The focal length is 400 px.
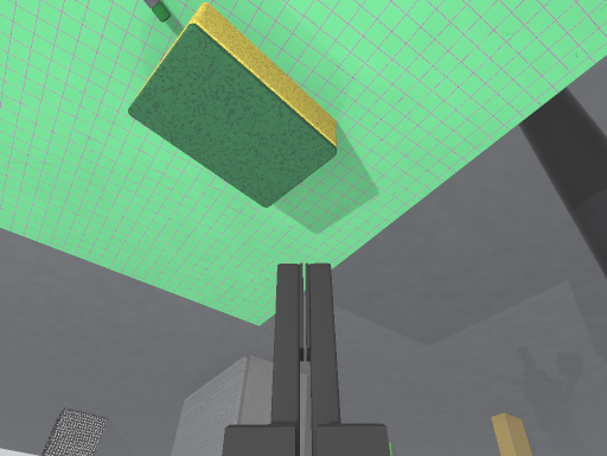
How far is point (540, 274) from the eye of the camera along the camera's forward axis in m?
1.40

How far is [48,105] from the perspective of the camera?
0.28m

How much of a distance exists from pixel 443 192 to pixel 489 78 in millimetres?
944

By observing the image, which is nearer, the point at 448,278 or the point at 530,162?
the point at 530,162

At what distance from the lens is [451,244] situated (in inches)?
51.40

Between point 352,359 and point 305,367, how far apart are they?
254mm

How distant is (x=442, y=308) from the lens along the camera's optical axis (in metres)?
1.58

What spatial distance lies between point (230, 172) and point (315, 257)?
14.7 centimetres

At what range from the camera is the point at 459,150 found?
28.9 cm

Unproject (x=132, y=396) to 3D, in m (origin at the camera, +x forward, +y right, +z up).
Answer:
(2.422, -1.026, -1.004)

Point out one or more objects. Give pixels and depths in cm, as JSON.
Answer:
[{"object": "sponge", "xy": [235, 111], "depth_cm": 23.3}]

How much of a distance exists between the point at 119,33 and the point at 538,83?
258mm

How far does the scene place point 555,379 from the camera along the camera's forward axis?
1984 millimetres

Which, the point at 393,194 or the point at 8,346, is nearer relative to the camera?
the point at 393,194

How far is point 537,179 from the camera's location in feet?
3.61

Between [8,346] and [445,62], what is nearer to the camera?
[445,62]

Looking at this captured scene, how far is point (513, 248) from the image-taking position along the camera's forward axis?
4.290 ft

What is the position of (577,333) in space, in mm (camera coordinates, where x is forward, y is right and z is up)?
(1662, 1128, -431)
